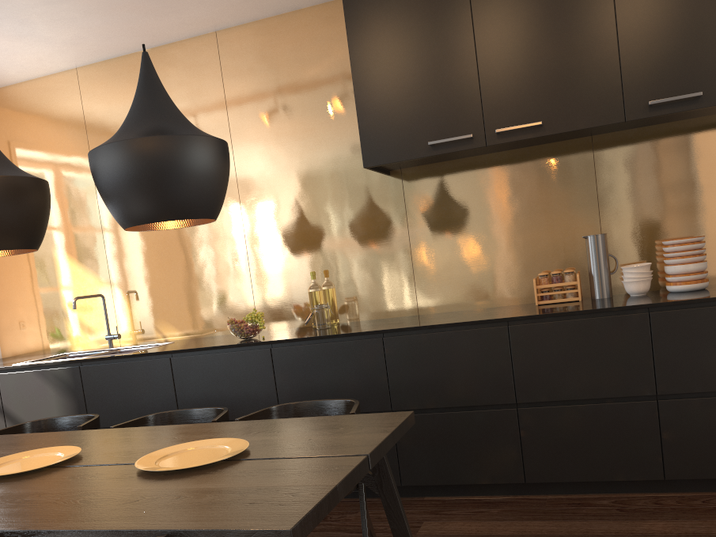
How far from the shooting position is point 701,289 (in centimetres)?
346

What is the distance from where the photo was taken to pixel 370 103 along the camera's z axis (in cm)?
373

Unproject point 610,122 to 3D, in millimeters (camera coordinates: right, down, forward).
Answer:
(1191, -683, 3364)

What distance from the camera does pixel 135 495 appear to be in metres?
1.85

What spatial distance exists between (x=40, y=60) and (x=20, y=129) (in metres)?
0.63

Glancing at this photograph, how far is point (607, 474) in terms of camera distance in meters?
3.20

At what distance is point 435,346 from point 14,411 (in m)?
2.70

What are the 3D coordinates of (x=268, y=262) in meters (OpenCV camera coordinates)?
(-0.57, -0.03, 4.48)

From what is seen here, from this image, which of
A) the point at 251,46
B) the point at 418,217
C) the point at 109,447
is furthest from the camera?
the point at 251,46

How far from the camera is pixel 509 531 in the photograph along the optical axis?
2.94 meters

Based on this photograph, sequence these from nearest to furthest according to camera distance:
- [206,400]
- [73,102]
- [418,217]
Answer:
1. [206,400]
2. [418,217]
3. [73,102]

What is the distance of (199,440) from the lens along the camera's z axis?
2.35 m

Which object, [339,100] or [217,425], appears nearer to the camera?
[217,425]

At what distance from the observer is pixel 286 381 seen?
370cm

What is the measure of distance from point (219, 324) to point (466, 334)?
1889 millimetres

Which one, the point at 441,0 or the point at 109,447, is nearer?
the point at 109,447

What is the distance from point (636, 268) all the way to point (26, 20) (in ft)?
11.6

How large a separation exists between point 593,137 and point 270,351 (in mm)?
2086

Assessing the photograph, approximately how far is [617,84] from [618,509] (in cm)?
196

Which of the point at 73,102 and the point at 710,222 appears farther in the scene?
the point at 73,102

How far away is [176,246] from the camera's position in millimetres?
4685

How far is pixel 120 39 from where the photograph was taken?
176 inches

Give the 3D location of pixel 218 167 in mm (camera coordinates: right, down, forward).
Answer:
(-407, -294, 2085)
